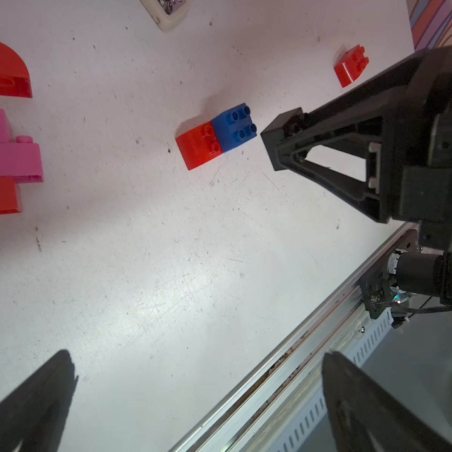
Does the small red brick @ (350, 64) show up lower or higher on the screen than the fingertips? higher
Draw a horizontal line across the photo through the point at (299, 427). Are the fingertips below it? no
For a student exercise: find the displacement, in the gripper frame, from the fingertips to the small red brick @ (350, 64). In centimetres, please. right 22.8, up 11.4, forward 36.3
